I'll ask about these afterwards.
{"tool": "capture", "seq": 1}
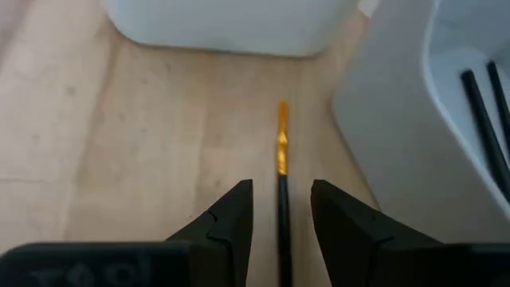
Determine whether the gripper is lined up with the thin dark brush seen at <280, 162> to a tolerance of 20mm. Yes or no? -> Yes
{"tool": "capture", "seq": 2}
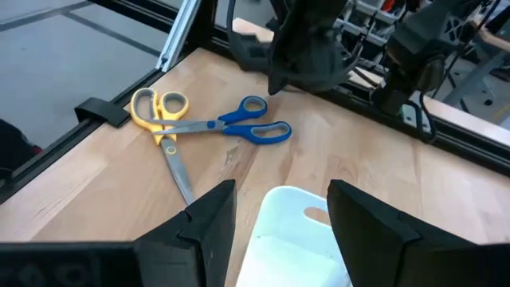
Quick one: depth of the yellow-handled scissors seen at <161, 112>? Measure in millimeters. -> 336mm
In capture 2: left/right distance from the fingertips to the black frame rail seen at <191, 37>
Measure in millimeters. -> 128mm left
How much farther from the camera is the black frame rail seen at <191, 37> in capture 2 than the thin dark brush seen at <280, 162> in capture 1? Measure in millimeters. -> 339mm
